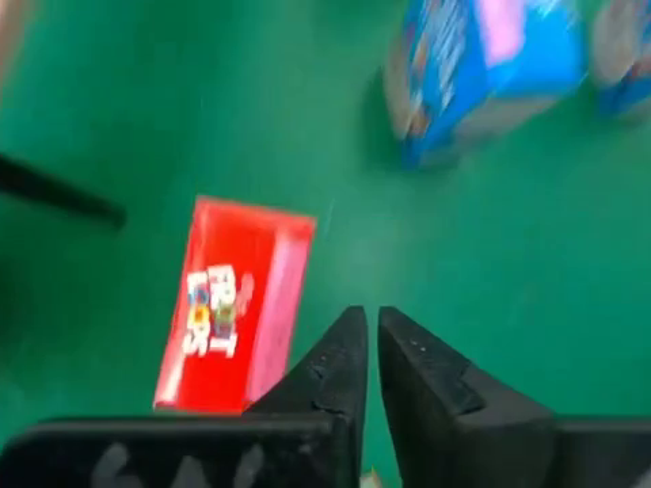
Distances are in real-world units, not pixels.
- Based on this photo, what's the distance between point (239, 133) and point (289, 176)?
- 41mm
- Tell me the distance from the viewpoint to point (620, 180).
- 299mm
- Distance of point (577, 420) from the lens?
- 35mm
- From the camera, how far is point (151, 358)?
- 258mm
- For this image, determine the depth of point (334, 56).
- 282mm
